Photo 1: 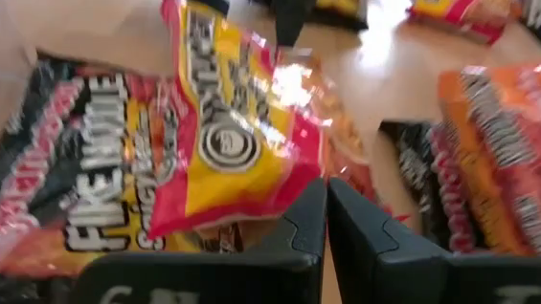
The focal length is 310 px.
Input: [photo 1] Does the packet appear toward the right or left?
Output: Right
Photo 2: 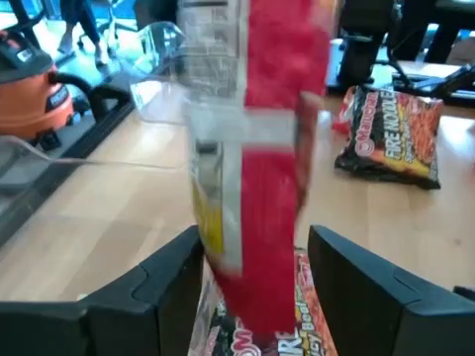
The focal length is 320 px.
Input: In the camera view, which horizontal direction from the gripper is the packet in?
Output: Right
